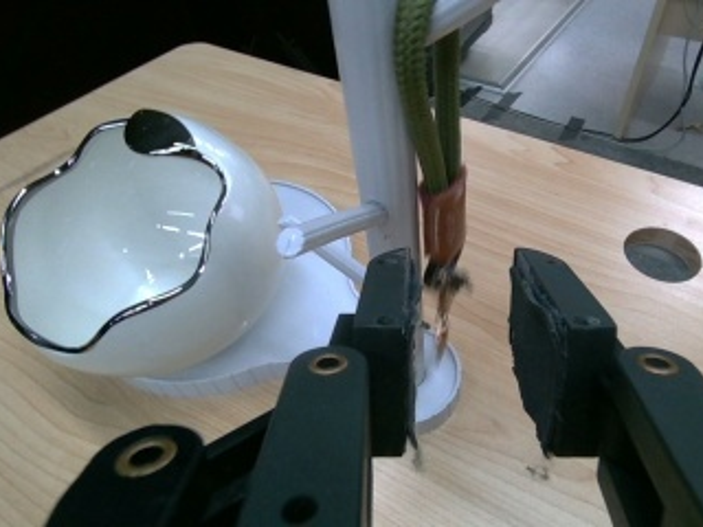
How wide must the gripper open to fit around the bowl (cm)? Tell me briefly. Answer: Close to 12.3 cm.
What distance separates the bowl from the camera (cm)? Tell me briefly. Answer: The bowl sits about 28.5 cm away.
